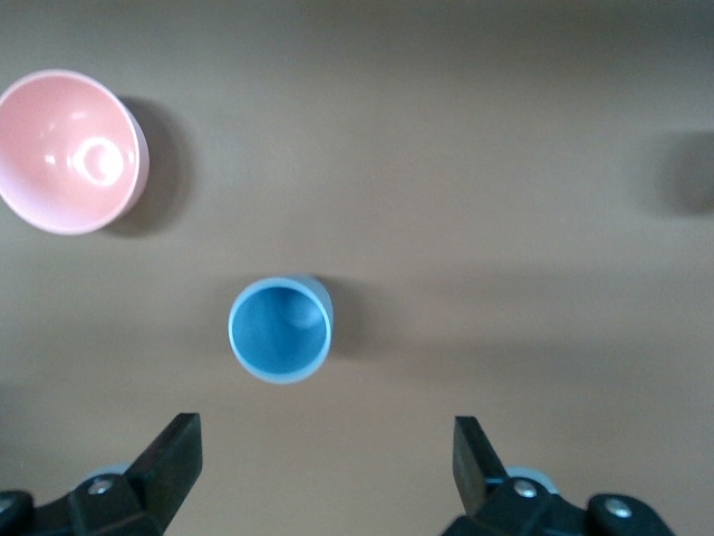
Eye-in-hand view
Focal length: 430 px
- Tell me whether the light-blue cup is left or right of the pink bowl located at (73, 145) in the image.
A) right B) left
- A) right
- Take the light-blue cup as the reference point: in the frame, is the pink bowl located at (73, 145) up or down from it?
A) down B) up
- B) up
